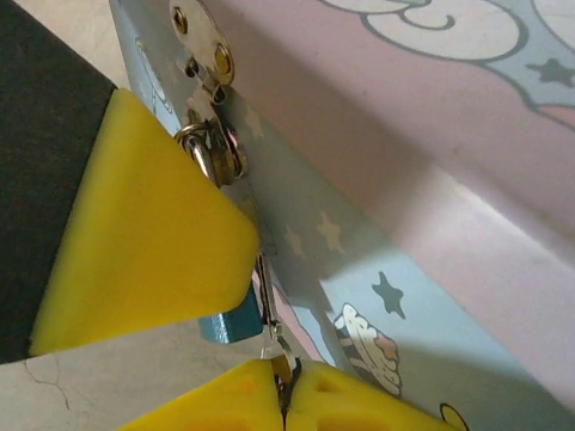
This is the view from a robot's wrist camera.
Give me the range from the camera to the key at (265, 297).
91mm.
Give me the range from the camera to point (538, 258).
41mm.
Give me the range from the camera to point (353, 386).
80mm.
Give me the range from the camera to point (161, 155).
61mm.
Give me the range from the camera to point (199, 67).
90mm.
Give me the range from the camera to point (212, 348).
160mm.
